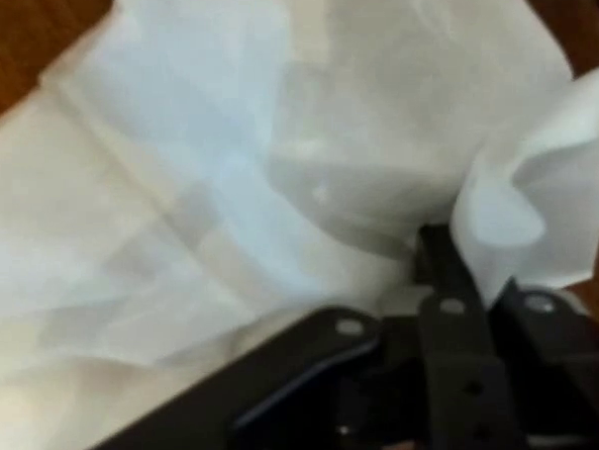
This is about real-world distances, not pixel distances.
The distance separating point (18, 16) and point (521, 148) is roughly 3.8 inches.
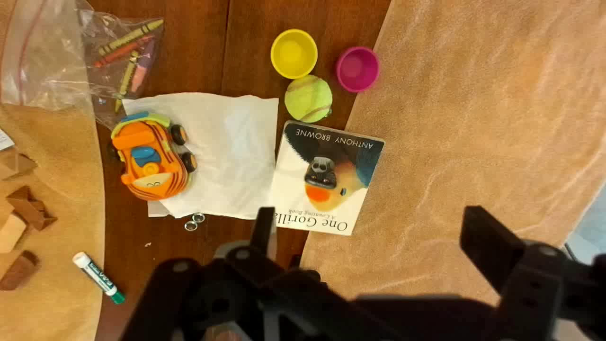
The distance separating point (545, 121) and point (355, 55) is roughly 14.6 inches.
